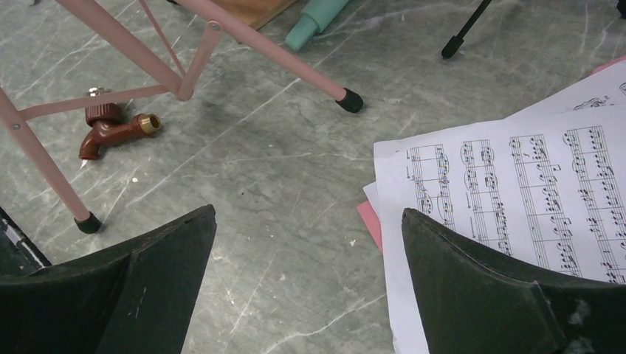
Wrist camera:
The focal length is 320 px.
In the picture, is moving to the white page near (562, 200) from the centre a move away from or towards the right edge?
towards
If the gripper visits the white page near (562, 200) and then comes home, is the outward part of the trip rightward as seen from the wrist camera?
yes
